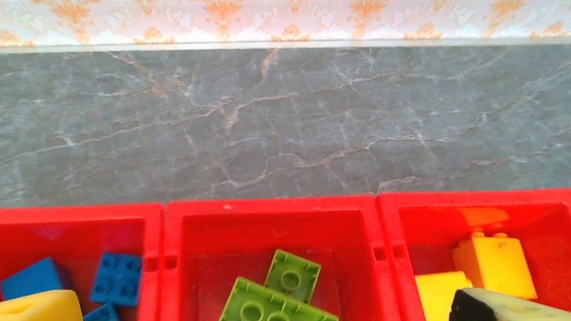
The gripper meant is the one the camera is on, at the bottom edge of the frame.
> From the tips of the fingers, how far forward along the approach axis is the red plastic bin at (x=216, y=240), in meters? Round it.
0.13 m
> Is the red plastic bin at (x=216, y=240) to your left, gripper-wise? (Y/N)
Y
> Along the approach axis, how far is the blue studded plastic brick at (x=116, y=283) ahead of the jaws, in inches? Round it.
5 in
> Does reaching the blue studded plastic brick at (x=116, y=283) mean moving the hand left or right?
left
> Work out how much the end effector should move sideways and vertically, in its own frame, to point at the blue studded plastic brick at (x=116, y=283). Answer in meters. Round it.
left: 0.09 m; down: 0.10 m
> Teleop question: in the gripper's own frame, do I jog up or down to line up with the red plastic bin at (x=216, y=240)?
down
